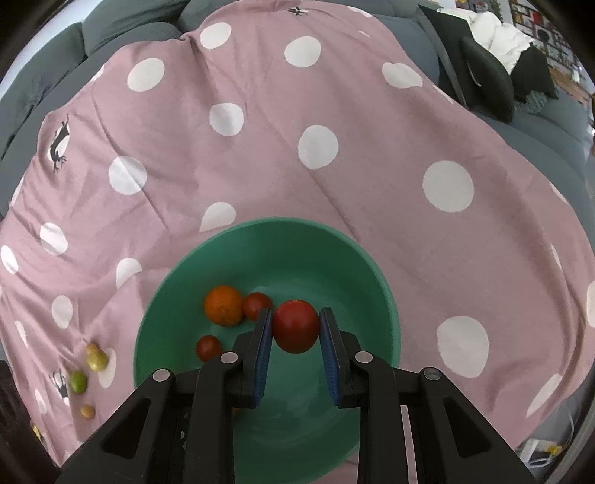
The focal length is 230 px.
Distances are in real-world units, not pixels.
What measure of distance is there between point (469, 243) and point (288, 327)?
22.7 cm

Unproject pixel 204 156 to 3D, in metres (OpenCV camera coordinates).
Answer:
(-0.156, -0.167, 0.342)

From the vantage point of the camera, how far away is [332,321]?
0.103m

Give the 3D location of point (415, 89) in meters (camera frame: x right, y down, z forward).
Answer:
(0.167, -0.232, 0.227)

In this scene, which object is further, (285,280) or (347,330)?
(285,280)

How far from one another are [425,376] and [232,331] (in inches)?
7.77

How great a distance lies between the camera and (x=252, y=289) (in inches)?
9.23

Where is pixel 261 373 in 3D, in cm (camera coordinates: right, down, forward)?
(-1.3, 4.4, 7.6)

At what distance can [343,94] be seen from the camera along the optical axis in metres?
0.274

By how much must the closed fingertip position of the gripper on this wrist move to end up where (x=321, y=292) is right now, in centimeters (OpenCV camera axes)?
(2.2, -0.1, 8.2)

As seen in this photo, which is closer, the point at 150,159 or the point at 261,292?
the point at 261,292

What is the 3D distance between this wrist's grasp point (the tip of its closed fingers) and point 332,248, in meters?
0.065

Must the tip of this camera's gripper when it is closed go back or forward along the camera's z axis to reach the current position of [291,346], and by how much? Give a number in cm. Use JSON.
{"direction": "back", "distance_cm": 1.9}

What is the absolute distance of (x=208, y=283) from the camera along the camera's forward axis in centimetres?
21.8

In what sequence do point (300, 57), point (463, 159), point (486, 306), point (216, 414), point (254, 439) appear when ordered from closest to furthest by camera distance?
1. point (216, 414)
2. point (254, 439)
3. point (486, 306)
4. point (463, 159)
5. point (300, 57)

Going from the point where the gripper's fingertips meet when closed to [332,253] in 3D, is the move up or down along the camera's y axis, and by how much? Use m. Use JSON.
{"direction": "up", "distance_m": 0.037}

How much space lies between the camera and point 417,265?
9.07 inches

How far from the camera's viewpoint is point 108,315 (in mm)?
277

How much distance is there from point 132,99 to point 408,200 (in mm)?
433

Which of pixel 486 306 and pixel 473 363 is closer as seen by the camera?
pixel 473 363

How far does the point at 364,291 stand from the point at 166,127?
36.6 cm

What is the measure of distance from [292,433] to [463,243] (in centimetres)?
25.7

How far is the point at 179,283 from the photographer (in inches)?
7.80

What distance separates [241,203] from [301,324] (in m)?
0.286

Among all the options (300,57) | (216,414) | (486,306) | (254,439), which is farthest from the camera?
(300,57)

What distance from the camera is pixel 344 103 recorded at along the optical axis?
277 mm

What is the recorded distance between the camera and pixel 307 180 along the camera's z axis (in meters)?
0.323
